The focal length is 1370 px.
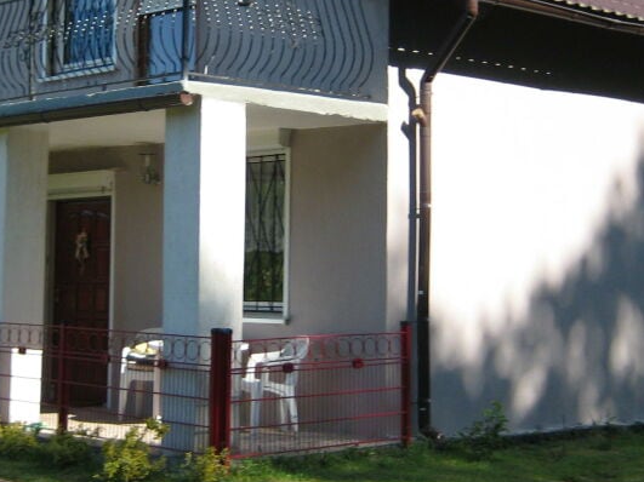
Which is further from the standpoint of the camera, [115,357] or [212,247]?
[115,357]

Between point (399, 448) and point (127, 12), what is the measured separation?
15.6 feet

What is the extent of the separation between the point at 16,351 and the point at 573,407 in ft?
16.4

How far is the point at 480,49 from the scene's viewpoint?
39.1 feet

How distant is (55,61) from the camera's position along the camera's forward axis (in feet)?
43.8

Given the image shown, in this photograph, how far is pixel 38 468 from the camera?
33.9 ft

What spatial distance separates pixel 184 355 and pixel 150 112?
2.09m

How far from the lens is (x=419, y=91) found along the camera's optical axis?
11293mm

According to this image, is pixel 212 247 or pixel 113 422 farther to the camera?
pixel 113 422

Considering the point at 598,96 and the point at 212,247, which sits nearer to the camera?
the point at 212,247

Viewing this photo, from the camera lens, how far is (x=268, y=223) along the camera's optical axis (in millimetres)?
12295

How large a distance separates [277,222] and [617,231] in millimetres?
3348

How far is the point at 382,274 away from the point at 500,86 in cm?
219

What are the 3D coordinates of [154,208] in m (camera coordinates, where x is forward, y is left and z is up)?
(13.47, 1.66, 0.32)

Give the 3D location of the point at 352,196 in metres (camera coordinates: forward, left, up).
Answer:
(11.39, -0.25, 0.37)

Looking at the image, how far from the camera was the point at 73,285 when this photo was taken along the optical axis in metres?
14.6

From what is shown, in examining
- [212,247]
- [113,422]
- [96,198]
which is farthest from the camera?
[96,198]

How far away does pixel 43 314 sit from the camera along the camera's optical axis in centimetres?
1329

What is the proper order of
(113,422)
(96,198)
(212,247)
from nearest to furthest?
(212,247), (113,422), (96,198)

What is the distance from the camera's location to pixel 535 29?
12.5m

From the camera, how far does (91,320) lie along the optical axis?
14.2 m

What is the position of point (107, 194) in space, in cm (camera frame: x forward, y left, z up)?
(1399, 221, 48)

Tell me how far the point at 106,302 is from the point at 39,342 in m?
2.29
